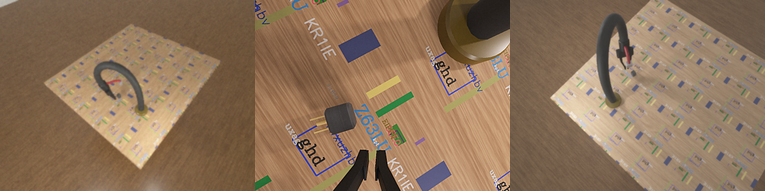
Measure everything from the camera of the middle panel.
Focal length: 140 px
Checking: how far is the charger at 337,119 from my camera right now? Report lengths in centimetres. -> 12.1 centimetres
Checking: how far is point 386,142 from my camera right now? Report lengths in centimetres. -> 16.3 centimetres
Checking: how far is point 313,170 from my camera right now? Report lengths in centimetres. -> 15.1 centimetres
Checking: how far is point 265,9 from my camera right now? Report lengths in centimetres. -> 15.0 centimetres
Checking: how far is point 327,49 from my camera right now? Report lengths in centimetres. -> 15.7 centimetres
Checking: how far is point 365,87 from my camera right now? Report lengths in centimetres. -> 16.2 centimetres
